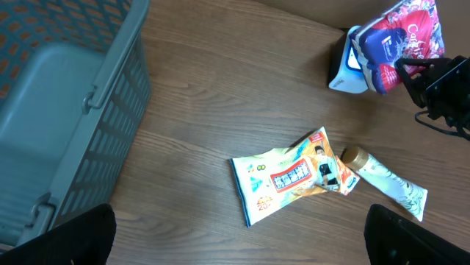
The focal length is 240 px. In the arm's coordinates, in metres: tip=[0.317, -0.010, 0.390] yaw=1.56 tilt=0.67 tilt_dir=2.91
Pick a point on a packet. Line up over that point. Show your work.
Packet: at (286, 174)
Where the gripper would land: (201, 187)
Error right in the image ≈ 0.164 m
Error up in the image ≈ 0.029 m
Image right, in the arm's axes = (cos(yaw), sin(yaw)) = (cos(1.56), sin(1.56)) = (0.011, 1.000)
Image up, in the arm's axes = (-sin(yaw), cos(yaw)) = (-1.000, 0.011)
Move = error right × image right + error up × image up = 0.164 × (0.011, 1.000) + 0.029 × (-1.000, 0.011) = (-0.027, 0.164) m
Goal = tip + move = (0.317, -0.010) + (-0.027, 0.164) = (0.290, 0.154) m
Length of the move = √((-0.027)² + 0.164²) = 0.166 m
Lined up already (within 0.02 m)? 0.166 ≥ 0.02, so no
